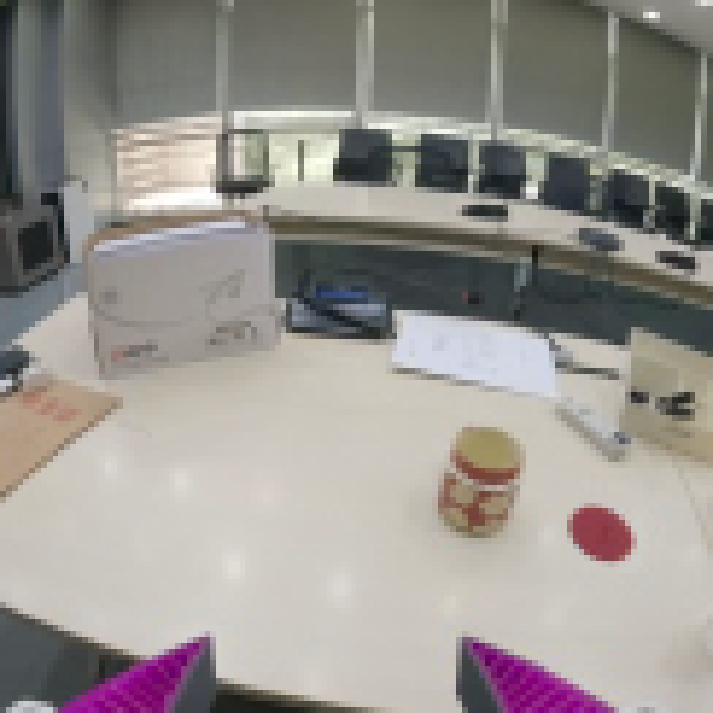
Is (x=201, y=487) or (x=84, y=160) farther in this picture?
(x=84, y=160)

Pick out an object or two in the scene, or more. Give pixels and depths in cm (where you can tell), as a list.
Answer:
- jar-like container [482,482]: 50.2 cm
- small red disc [599,534]: 53.7 cm
- conference table [242,534]: 52.0 cm
- white box-like appliance [184,295]: 79.8 cm
- flat wooden board [8,447]: 62.1 cm
- white carton [680,394]

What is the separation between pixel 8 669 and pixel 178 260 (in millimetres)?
1170

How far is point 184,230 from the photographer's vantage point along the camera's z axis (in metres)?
0.79

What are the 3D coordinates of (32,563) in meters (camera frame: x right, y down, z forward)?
(-0.364, 0.214, 0.449)

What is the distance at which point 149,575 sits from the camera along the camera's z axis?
0.46m

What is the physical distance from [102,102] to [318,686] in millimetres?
5448

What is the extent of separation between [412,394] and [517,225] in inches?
61.42

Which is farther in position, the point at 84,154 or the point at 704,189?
the point at 704,189

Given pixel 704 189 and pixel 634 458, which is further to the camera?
pixel 704 189

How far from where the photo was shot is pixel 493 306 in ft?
8.61

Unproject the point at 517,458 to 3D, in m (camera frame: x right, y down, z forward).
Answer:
(0.172, 0.104, 0.517)

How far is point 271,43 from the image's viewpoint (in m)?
4.38

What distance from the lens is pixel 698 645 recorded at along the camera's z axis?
1.267 ft

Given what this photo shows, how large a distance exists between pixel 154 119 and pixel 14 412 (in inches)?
197.01

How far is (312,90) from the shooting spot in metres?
4.66

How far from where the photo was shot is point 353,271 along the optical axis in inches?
101.29

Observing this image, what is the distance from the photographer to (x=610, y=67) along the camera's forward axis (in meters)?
4.40
